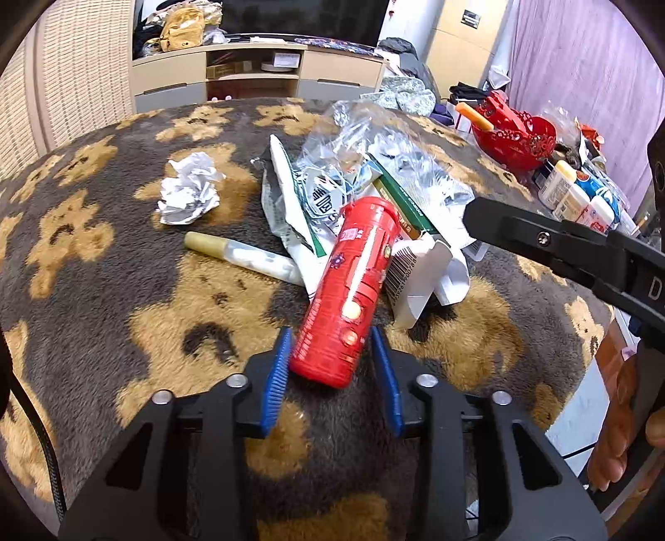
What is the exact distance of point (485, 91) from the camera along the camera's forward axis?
1.249 meters

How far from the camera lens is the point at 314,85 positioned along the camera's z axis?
3.798 ft

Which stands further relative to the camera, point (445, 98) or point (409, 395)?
point (445, 98)

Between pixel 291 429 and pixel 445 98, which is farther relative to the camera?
pixel 445 98

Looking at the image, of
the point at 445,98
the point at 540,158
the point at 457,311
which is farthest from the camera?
the point at 445,98

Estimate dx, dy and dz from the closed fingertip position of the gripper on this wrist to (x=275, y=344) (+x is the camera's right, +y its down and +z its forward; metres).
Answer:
(-0.023, -0.004, -0.032)

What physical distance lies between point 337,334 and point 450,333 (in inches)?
3.36

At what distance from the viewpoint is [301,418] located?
0.334ft

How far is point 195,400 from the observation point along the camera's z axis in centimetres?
6.8

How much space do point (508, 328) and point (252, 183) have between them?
0.762 feet

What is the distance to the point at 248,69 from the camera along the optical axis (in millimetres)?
1082

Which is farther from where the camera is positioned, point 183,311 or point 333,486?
point 183,311

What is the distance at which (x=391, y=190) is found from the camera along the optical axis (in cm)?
15.0

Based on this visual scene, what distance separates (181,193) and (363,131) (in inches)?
5.20

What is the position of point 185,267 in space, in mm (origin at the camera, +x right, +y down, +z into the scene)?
(-90, 0, 138)

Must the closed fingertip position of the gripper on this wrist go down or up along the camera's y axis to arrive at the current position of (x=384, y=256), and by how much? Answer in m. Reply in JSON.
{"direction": "up", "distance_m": 0.040}

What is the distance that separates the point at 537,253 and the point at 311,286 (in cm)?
10.4

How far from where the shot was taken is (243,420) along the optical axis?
61 millimetres

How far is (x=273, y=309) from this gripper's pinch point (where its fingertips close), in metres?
0.034

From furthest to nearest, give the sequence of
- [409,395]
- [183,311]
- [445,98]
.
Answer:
[445,98] → [183,311] → [409,395]

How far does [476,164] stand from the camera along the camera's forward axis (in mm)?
351

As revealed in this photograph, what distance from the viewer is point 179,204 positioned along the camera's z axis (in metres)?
0.143

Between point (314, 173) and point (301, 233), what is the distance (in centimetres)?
3.9

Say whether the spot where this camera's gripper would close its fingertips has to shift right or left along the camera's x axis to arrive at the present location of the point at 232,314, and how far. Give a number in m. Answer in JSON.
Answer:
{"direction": "left", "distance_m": 0.053}

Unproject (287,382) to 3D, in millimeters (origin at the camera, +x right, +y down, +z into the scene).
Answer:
(-21, 54, 111)

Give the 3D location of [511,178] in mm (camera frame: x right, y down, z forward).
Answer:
(324, -162, 362)

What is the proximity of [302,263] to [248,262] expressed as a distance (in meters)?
0.035
